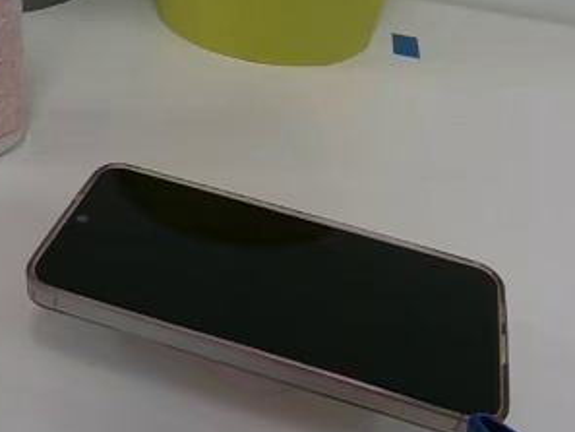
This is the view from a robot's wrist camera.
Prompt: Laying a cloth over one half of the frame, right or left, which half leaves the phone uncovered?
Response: Left.

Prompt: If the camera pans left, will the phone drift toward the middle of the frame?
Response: No.

